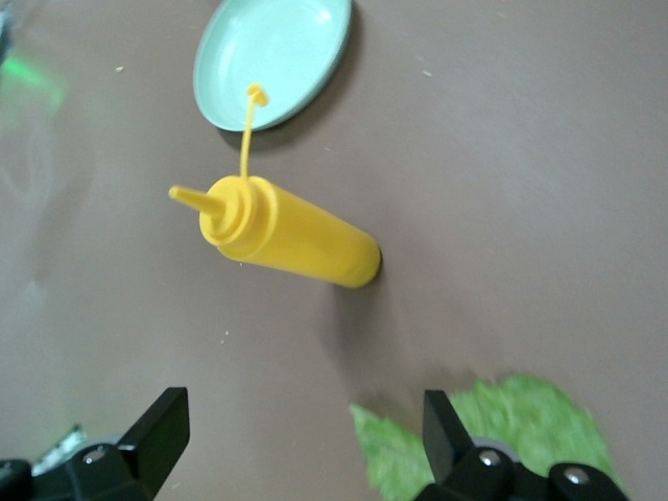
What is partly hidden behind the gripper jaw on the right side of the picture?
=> Lettuce
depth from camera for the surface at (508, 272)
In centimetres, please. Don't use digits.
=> twenty-seven centimetres
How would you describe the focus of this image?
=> Slightly soft and hazy
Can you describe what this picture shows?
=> A yellow squeeze bottle stands on a grey-brown surface near a light turquoise plate and a green lettuce leaf, with two black gripper jaws at the bottom edge.
